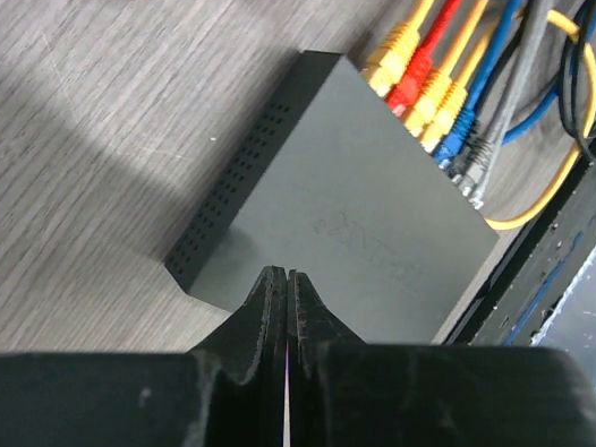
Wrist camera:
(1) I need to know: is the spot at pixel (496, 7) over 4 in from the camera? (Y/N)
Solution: Y
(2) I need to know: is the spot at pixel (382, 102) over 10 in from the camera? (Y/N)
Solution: N
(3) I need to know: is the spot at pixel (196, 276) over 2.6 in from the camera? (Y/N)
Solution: Y
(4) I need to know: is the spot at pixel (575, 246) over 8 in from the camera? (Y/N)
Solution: Y
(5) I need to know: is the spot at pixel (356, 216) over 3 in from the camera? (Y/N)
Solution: Y
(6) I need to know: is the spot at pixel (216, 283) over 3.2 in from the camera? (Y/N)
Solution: Y
